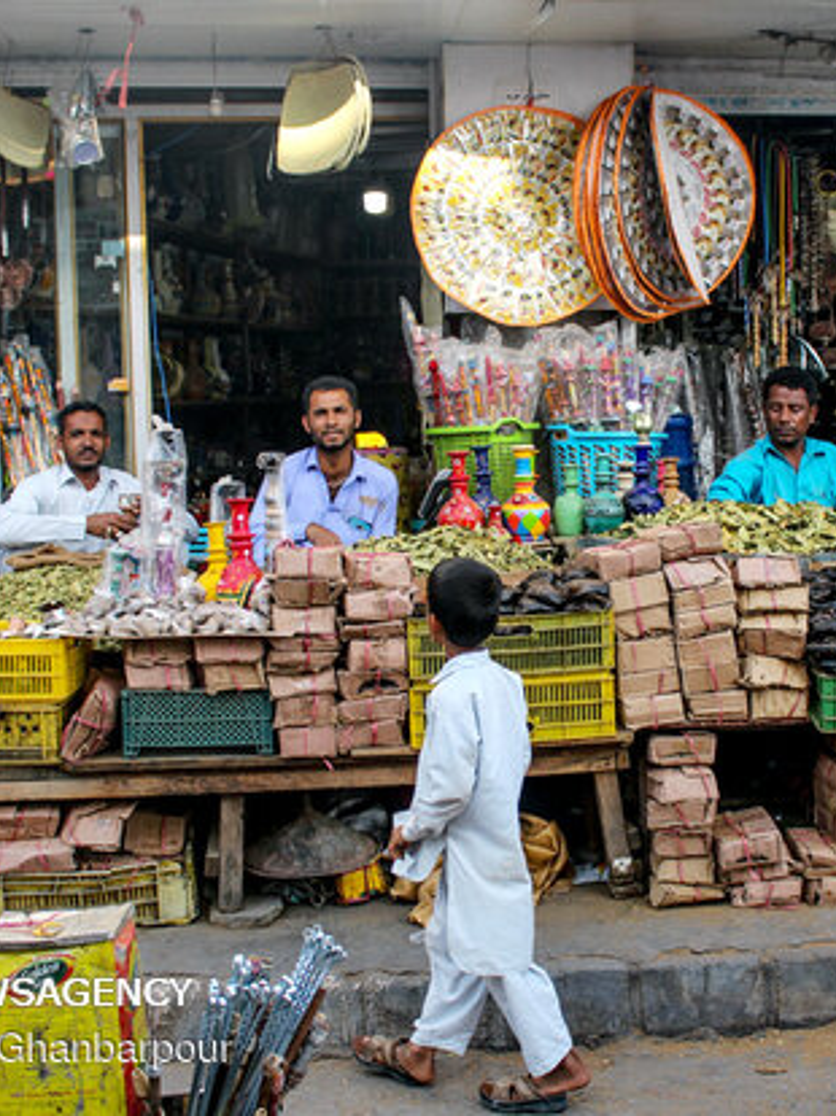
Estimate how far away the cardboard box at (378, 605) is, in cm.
478.9
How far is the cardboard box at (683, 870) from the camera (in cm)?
489.1
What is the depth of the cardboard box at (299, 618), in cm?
473.0
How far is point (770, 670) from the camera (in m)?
4.94
